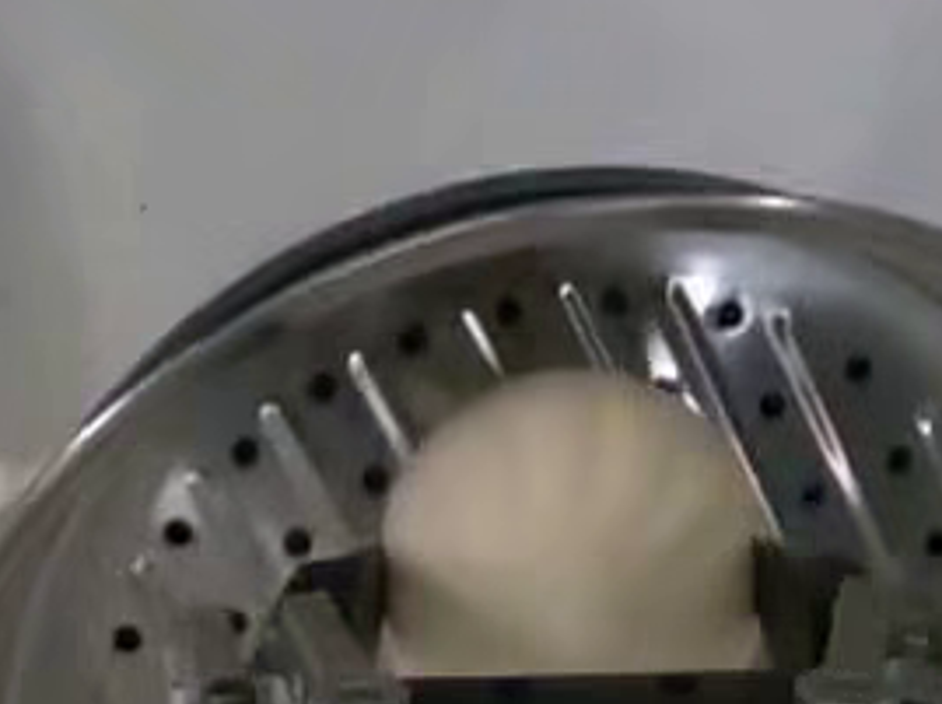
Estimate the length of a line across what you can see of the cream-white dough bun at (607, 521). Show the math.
Real size ≈ 7.4 cm
Edge pixels: (383, 521), (761, 521)
Apparent size = 761 − 383 = 378 px
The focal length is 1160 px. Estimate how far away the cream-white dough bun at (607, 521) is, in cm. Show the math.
Depth = focal length × real size ÷ apparent size = 1160 × 7.4 ÷ 378 = 22.7 cm
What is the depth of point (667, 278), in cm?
26.3
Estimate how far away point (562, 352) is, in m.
0.267
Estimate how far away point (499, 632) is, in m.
0.211
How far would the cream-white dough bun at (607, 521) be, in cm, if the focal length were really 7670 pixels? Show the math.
Depth = focal length × real size ÷ apparent size = 7670 × 7.4 ÷ 378 = 150.2 cm
